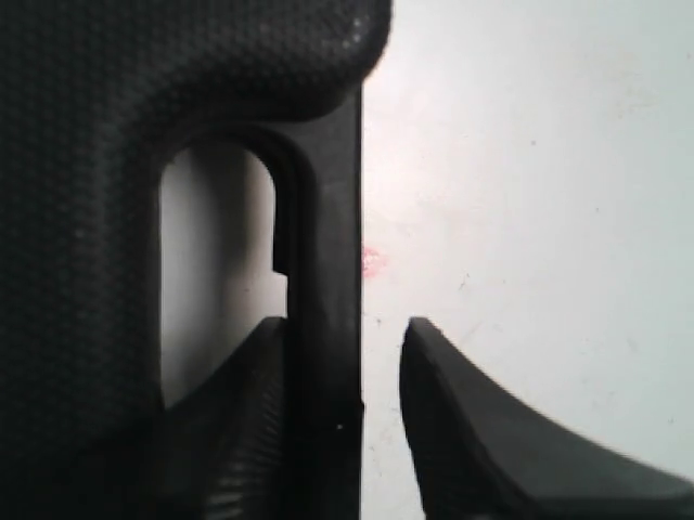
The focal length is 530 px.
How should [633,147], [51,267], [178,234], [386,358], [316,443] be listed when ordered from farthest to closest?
[633,147], [386,358], [178,234], [316,443], [51,267]

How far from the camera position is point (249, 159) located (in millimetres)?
132

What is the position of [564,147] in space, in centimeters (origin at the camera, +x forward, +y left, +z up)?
(17.0, -7.0, 2.8)

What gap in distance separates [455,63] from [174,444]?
0.126 meters

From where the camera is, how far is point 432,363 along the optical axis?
9.9 cm

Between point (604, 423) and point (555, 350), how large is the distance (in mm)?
36

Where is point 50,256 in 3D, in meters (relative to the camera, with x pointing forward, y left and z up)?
(0.070, 0.038, -0.003)

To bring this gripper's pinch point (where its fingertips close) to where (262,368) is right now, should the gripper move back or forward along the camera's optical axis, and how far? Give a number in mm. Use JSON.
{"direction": "back", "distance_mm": 27}

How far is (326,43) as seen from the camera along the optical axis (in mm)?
75

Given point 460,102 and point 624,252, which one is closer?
point 460,102

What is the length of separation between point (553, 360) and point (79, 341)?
14.9cm

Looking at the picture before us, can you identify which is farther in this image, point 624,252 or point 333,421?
point 624,252

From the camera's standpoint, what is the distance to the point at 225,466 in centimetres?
6.4

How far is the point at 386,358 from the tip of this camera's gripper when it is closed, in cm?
3.4

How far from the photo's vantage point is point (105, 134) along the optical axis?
71 millimetres

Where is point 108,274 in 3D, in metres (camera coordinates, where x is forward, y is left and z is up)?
(0.073, 0.032, -0.005)

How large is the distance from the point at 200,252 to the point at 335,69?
0.068 meters

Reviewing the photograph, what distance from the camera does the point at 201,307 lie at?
13.0cm

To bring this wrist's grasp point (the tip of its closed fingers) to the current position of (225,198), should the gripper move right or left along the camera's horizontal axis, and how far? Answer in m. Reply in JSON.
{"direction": "left", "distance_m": 0.031}

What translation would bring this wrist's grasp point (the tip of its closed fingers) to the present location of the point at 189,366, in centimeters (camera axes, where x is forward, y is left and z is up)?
(1.1, 3.9, 0.0)

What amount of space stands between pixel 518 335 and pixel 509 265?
2.3 centimetres

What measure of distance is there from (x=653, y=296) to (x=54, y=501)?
0.195 meters

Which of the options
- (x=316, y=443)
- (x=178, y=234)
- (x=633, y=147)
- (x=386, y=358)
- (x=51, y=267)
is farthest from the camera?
(x=633, y=147)

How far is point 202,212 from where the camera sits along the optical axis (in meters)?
0.129

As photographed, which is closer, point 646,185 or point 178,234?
point 178,234

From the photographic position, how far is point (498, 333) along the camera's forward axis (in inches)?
6.54

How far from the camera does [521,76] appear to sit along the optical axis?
0.162 metres
